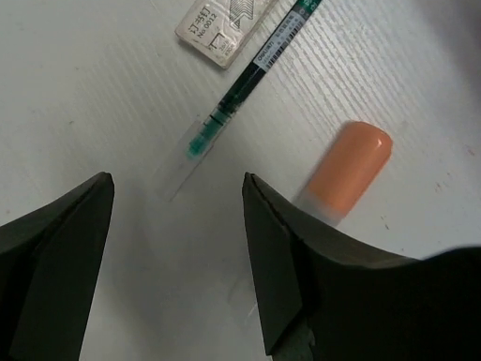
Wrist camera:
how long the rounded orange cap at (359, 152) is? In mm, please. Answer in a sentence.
The maximum extent of the rounded orange cap at (359, 152) is roughly 42 mm.
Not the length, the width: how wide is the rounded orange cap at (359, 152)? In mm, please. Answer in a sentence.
From the image, the width of the rounded orange cap at (359, 152) is estimated at 23 mm.
